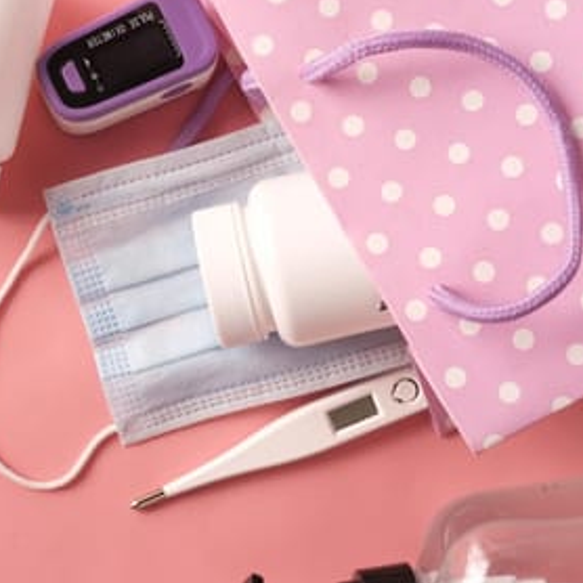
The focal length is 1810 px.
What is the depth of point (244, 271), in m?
0.619
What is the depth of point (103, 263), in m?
0.659
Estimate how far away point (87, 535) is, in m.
0.656
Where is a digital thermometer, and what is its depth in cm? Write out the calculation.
Location: (307, 430)
Edges: (131, 506), (420, 384)
Apparent size = √((420 − 131)² + (506 − 384)²) = 314 px
True size ≈ 11.3 cm
Depth = focal length × true size ÷ apparent size = 1810 × 11.3 ÷ 314 = 65.1 cm
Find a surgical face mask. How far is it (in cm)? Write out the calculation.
Location: (168, 296)
Edges: (101, 175), (244, 405)
Apparent size = √((244 − 101)² + (405 − 175)²) = 271 px
True size ≈ 9.9 cm
Depth = focal length × true size ÷ apparent size = 1810 × 9.9 ÷ 271 = 66.1 cm
